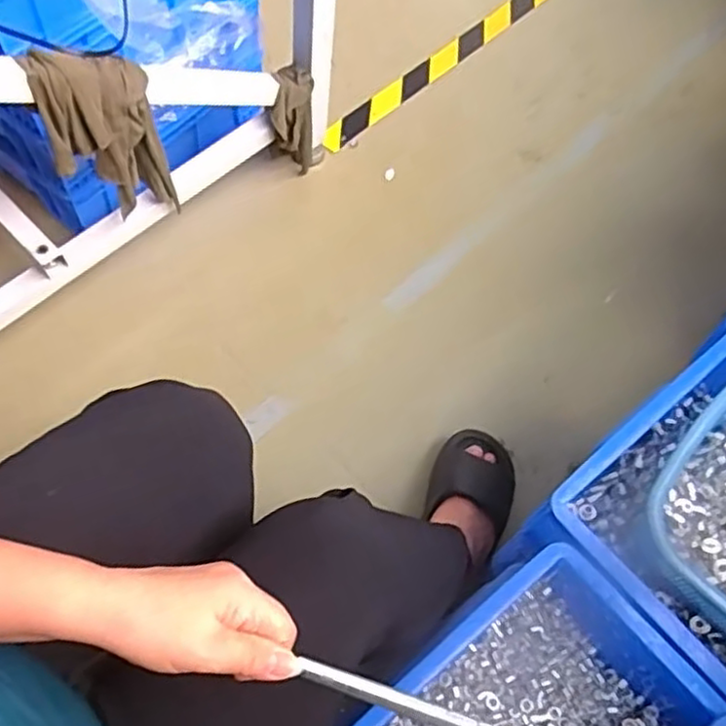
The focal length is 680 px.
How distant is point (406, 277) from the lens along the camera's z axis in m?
1.092

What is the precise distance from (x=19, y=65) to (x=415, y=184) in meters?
0.659

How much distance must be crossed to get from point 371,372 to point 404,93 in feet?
1.875

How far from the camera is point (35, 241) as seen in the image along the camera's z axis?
88.7 centimetres

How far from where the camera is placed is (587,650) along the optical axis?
2.073ft

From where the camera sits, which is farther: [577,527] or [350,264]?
[350,264]

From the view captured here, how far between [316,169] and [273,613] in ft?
3.027

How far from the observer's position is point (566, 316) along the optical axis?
42.98 inches

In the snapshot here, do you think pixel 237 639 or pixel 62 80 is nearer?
pixel 237 639

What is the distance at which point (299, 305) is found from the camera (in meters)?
1.086

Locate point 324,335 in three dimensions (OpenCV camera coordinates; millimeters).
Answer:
(-59, -39, 1051)

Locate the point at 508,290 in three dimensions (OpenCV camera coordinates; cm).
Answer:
(22.1, -10.6, 108.3)

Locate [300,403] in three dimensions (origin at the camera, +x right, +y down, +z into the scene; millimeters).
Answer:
(-91, 61, 981)

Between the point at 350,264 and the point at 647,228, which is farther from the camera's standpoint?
the point at 647,228

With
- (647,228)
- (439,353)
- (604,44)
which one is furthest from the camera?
(604,44)

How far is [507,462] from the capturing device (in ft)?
3.022

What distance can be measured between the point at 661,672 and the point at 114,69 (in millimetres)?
816

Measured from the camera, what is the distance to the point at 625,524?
68.9cm

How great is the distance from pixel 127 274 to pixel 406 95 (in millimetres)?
594

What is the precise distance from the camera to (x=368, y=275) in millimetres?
1096

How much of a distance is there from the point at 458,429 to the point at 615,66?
81.5 cm

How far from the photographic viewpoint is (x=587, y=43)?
1.386 meters

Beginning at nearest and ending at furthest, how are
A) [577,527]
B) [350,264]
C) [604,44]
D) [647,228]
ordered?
[577,527]
[350,264]
[647,228]
[604,44]
